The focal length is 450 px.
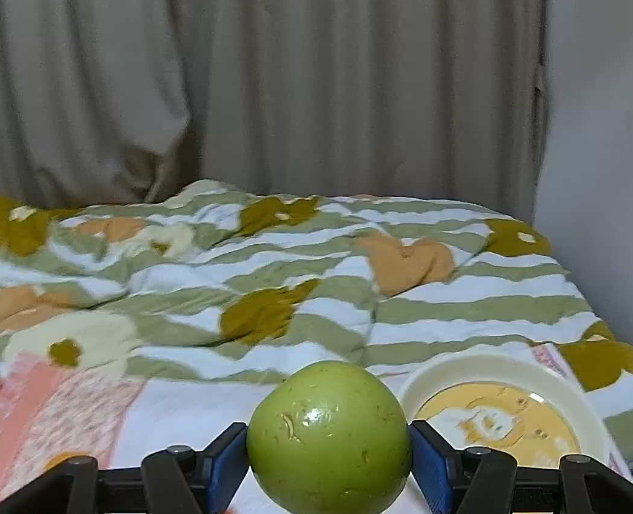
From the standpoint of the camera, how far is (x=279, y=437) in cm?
12.3

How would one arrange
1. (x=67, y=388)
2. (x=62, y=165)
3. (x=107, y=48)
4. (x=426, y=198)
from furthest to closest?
(x=426, y=198) → (x=62, y=165) → (x=107, y=48) → (x=67, y=388)

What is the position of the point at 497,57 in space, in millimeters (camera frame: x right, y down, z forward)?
(569, -669, 1288)

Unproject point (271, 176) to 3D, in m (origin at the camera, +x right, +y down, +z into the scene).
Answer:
(-0.153, -0.276, 1.530)

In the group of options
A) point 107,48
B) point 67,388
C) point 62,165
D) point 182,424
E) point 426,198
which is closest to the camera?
point 182,424

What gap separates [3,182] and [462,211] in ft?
5.07

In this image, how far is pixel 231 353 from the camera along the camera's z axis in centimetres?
77.2

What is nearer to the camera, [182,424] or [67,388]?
[182,424]

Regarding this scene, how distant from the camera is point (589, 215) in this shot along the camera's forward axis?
1073 millimetres

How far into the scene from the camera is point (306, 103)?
138.8cm

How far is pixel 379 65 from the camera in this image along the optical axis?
1.32m

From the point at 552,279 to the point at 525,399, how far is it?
0.62 m

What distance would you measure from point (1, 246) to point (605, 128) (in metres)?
1.56

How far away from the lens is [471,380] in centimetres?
42.5

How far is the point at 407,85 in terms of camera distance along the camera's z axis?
1351mm

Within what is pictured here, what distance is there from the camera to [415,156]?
1.48 m

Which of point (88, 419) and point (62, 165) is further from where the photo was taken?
point (62, 165)

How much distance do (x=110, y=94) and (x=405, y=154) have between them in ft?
3.15

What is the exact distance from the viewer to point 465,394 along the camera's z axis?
414mm

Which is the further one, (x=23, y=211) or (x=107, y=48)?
(x=107, y=48)

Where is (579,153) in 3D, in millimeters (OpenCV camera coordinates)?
(726, -318, 1100)

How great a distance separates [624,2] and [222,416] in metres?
1.21

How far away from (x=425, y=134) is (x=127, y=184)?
986 mm
